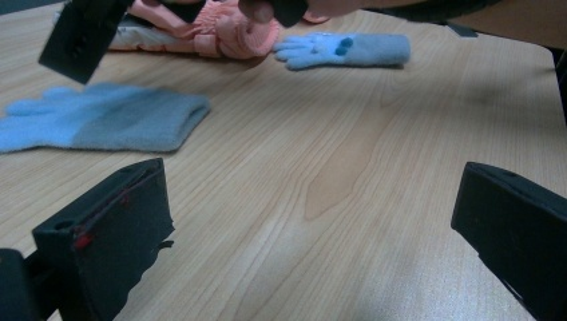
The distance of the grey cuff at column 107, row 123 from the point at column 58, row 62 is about 0.04 m.
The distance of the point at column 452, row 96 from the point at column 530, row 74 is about 0.11 m.
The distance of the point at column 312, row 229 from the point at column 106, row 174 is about 0.12 m.
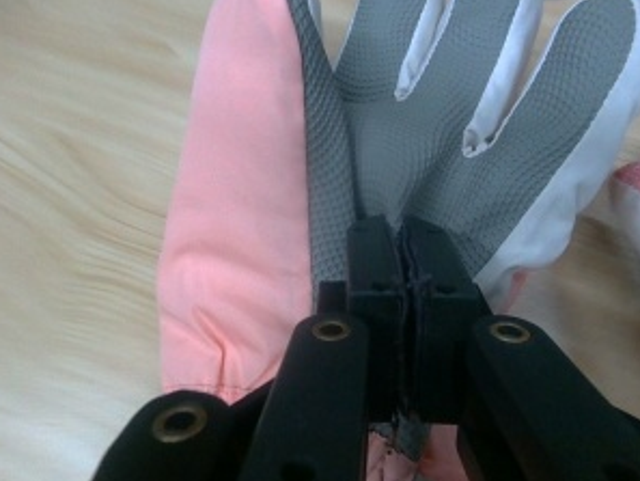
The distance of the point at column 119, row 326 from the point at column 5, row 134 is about 0.11 m.
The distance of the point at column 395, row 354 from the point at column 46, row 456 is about 0.14 m.
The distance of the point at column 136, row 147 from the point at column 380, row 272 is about 0.15 m.
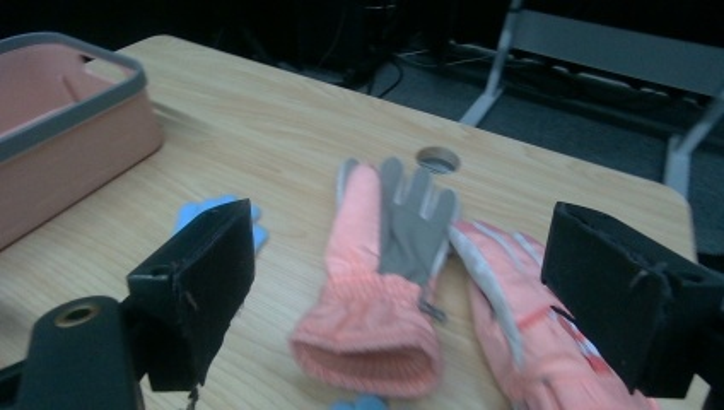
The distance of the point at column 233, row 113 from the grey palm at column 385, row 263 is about 0.32 m.
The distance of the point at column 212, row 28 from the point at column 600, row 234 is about 1.68 m.
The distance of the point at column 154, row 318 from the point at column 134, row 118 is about 0.38 m.
